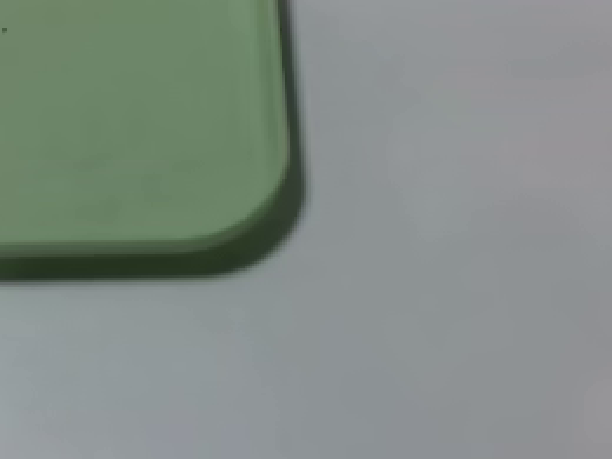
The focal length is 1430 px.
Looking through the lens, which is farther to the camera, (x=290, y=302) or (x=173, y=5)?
(x=173, y=5)

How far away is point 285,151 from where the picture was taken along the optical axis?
41.0 centimetres

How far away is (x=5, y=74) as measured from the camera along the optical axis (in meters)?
0.427

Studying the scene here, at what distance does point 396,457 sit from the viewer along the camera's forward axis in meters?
0.374

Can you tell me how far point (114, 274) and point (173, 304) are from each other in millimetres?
19

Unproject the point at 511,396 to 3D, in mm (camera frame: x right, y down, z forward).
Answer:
(54, 44, 387)

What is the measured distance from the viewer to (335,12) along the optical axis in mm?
454

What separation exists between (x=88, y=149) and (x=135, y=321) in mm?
57

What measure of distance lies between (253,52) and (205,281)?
0.080 m

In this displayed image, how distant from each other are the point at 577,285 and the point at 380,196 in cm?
6.0

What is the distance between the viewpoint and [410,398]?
0.384 m

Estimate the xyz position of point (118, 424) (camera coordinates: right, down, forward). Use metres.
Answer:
(-0.049, 0.051, 0.372)

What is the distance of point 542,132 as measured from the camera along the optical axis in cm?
43.4

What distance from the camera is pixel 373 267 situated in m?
0.404

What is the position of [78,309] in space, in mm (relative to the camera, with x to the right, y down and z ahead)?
(-62, 22, 389)

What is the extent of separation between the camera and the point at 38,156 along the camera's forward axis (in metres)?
0.412

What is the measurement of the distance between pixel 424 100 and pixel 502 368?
9.1 centimetres

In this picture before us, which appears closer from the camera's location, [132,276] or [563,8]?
[132,276]

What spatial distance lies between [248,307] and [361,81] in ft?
0.285

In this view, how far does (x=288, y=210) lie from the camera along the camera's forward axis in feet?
1.352

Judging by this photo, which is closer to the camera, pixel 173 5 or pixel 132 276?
pixel 132 276
